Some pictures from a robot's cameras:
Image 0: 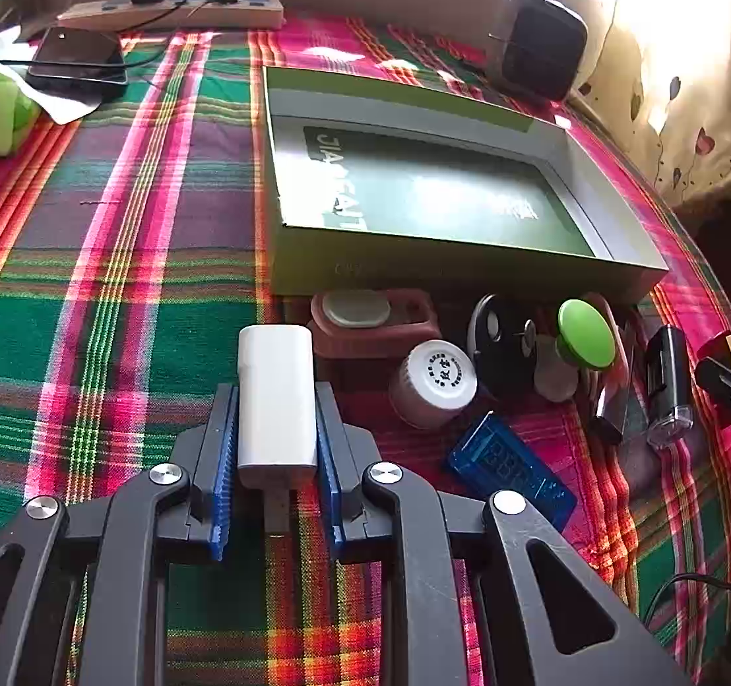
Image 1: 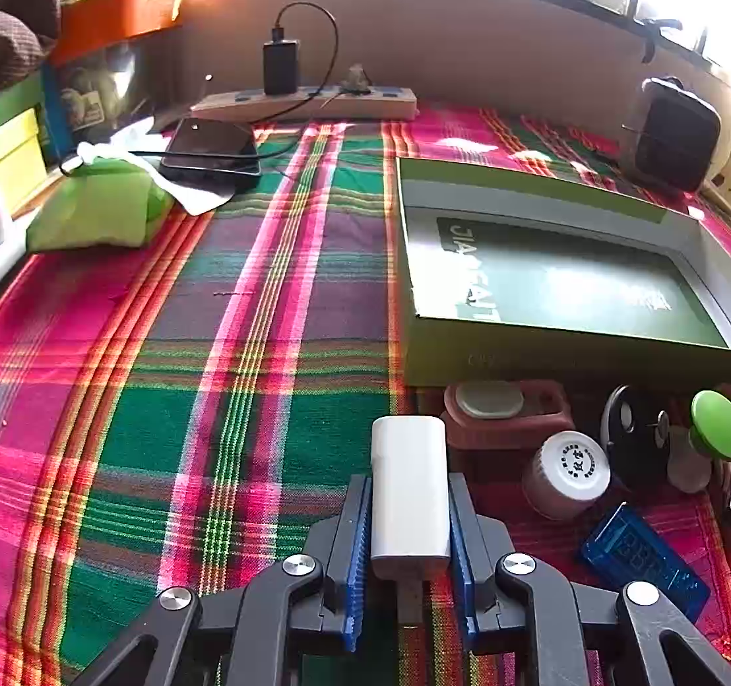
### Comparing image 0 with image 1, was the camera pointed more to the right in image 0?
yes

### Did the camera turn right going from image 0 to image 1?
no

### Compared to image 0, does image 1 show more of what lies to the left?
yes

